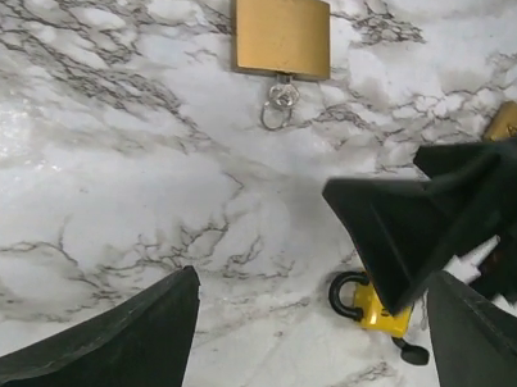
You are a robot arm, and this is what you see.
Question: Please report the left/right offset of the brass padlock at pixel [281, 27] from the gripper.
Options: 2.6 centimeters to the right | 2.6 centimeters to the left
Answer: 2.6 centimeters to the left

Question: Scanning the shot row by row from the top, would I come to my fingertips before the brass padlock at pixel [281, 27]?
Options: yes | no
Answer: no

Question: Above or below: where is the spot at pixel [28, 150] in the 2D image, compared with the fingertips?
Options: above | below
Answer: above

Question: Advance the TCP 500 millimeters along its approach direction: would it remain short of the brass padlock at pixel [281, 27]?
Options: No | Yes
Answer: No

